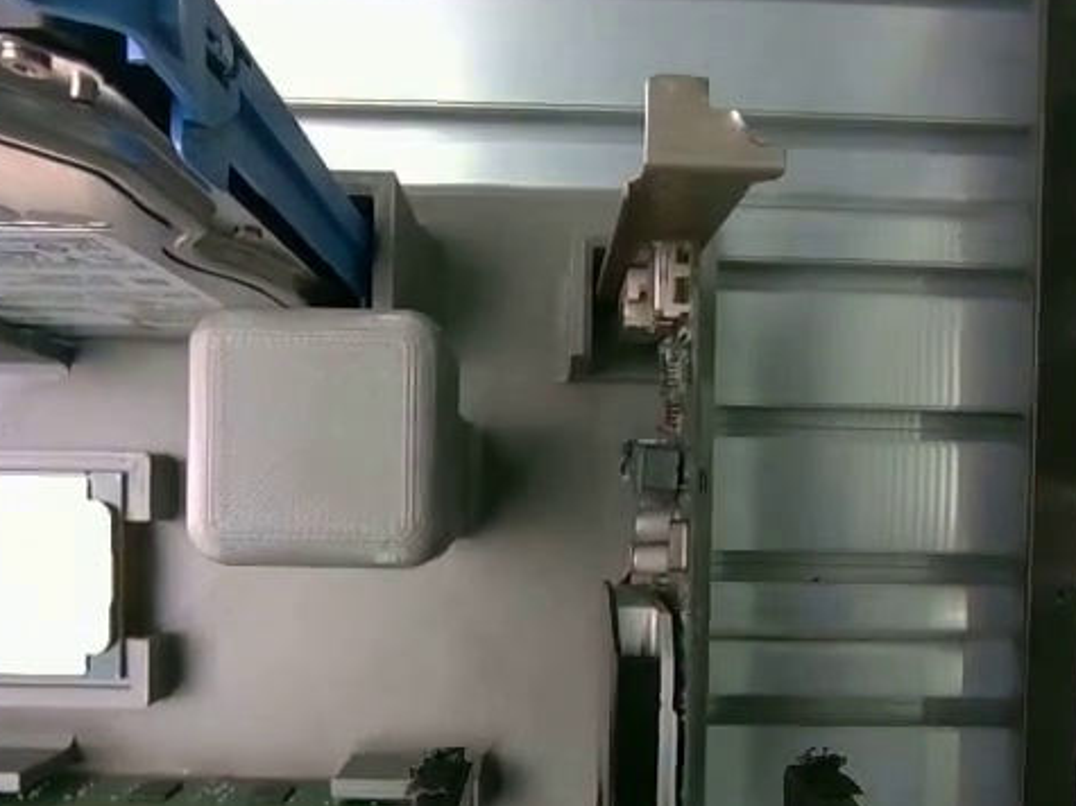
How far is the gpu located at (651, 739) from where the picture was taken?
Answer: Approximately 163 mm
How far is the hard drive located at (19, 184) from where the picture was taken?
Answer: Approximately 117 mm
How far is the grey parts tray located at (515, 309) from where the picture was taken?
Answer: Approximately 238 mm
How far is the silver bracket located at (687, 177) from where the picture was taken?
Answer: Approximately 122 mm
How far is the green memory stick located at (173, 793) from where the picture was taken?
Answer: Approximately 223 mm
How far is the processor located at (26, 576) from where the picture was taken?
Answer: Approximately 220 mm
